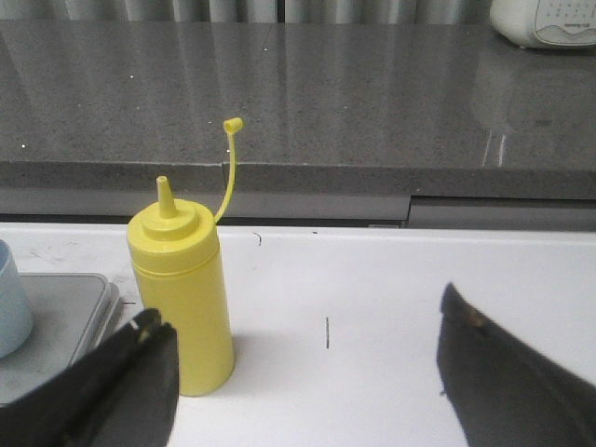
Prompt: The yellow bottle sideways from the fingers: how far? Use mm.
Response: Left by 85 millimeters

Prompt: The cup sideways from the fingers: how far? Use mm.
Response: Left by 225 millimeters

Prompt: Please estimate how far the yellow bottle lies ahead of the gripper tips along its pointing axis. Use mm.
Response: 180 millimeters

Prompt: What is the forward (approach-axis) distance from the jaw tips to the cup? Use mm.
Response: 214 millimeters

